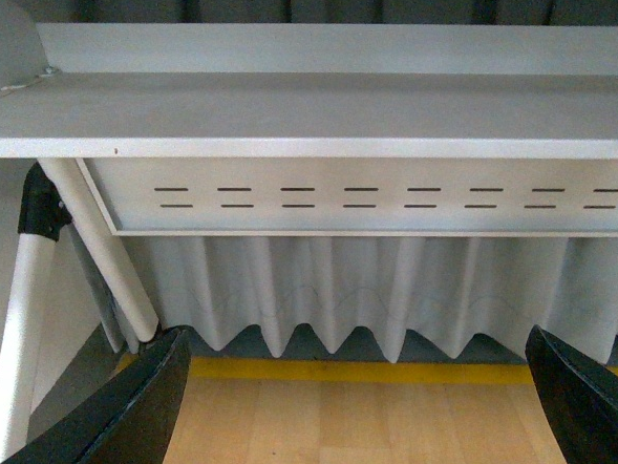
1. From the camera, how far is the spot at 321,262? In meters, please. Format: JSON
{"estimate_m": 0.678}
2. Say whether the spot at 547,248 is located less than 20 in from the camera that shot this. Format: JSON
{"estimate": false}
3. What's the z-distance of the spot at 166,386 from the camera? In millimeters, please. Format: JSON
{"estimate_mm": 86}
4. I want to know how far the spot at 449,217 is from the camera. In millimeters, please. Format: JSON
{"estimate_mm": 581}
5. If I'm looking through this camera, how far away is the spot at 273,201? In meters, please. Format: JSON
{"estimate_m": 0.575}
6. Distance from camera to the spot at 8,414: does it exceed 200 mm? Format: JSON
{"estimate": true}
